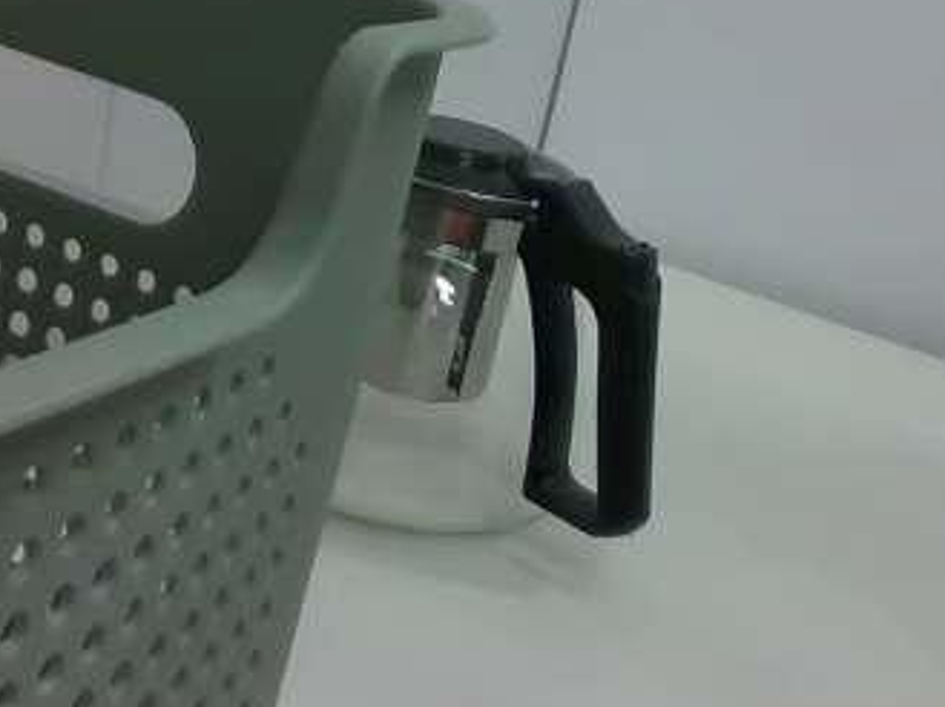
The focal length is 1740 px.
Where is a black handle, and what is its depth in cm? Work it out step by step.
Location: (573, 251)
Edges: (590, 185), (590, 533)
Span in pixels = 533 - 185 = 348 px
Physical span ≈ 10.8 cm
Distance = focal length · physical span / span in pixels = 1740 · 10.8 / 348 = 54.0 cm
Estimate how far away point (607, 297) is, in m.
0.521
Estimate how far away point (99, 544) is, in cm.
23.5
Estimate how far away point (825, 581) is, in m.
0.601
